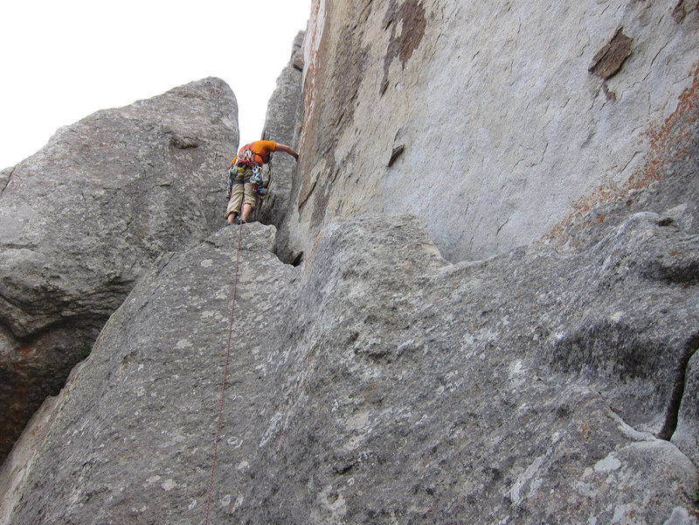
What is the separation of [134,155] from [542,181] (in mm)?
4603

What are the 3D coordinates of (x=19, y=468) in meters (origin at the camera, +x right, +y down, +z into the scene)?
(-2.53, 1.58, 4.92)

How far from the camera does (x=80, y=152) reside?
6.38m

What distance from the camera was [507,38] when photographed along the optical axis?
155 inches

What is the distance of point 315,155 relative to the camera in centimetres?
661

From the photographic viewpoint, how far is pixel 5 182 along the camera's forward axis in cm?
612

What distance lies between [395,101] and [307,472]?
3.42 m

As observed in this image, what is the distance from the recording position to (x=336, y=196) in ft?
18.8

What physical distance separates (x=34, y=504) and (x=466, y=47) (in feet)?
12.8

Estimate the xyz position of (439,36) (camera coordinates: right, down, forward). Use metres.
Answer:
(0.67, -1.70, 4.80)

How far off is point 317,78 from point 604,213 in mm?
5399

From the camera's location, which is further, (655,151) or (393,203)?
(393,203)

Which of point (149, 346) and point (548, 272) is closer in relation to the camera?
point (548, 272)

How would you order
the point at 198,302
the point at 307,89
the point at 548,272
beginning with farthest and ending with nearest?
the point at 307,89, the point at 198,302, the point at 548,272

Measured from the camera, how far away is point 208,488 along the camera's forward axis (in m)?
3.22

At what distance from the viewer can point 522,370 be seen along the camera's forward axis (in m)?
2.24

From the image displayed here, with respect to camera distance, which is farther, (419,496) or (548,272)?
(548,272)

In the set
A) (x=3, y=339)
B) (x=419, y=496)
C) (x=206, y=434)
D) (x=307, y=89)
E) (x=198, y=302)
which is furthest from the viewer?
(x=307, y=89)

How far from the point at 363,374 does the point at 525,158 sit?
5.06ft

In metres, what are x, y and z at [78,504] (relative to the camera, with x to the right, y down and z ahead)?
(-1.37, 1.22, 3.24)

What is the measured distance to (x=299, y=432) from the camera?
2.81 metres

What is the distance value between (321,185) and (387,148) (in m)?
1.29

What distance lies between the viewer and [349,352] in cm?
290
